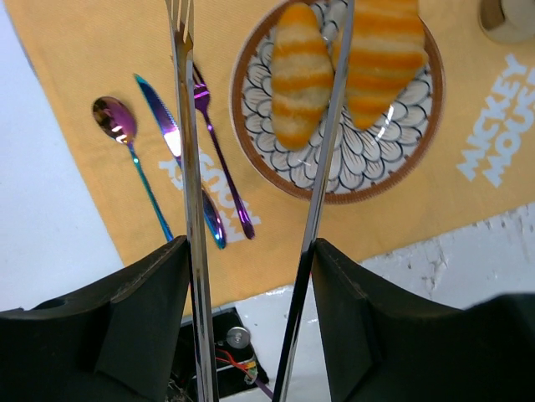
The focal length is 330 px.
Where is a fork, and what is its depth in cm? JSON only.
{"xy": [201, 94], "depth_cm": 35.3}
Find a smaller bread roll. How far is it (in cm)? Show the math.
Pixel: (302, 67)
Opposite edges: (272, 76), (333, 76)
Apparent size = 333 - 272 = 61 px
Actual size ≈ 5.7 cm
Distance from the camera = focal length × actual size / apparent size = 330 × 5.7 / 61 = 30.8 cm
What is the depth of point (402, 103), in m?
0.331
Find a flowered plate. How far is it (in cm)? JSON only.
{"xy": [372, 158], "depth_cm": 34.4}
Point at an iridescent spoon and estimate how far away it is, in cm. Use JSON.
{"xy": [115, 121], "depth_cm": 34.6}
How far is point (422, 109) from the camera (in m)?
0.320
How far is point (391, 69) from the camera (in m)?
0.275
